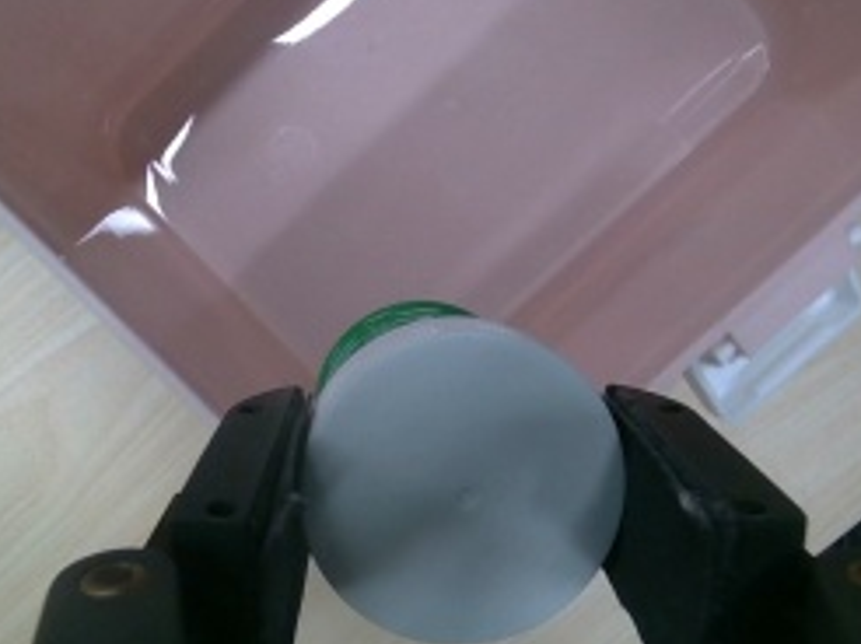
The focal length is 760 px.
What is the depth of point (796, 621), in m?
0.072
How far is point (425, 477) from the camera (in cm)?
9.1
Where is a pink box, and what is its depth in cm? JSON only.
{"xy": [579, 155], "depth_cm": 27.4}
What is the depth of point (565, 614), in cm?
31.2
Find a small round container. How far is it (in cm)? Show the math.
Position in the image: (460, 460)
Endpoints: (310, 445), (621, 514)
Apparent size = √((621 - 310)² + (514 - 445)²) = 319 px
Real size ≈ 3.9 cm
Depth = focal length · real size / apparent size = 760 · 3.9 / 319 = 9.3 cm
